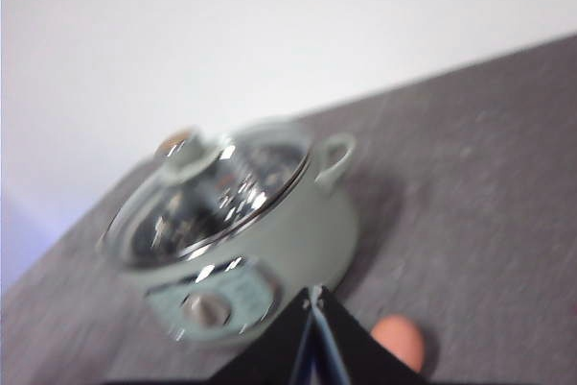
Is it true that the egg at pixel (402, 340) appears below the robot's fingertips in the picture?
Yes.

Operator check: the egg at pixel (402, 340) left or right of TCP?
Should be right.

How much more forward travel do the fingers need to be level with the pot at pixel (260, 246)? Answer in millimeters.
About 208 mm along the axis.

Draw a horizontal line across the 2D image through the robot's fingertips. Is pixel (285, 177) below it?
No.

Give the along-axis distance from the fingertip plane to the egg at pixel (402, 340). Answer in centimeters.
15.7 cm forward.

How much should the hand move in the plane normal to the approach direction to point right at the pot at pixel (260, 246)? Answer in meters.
Aligning the claw with the pot at pixel (260, 246) in the gripper frame takes 0.044 m to the left and 0.081 m down.

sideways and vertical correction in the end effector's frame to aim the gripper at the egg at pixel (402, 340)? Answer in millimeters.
Move the gripper 67 mm to the right and 136 mm down.

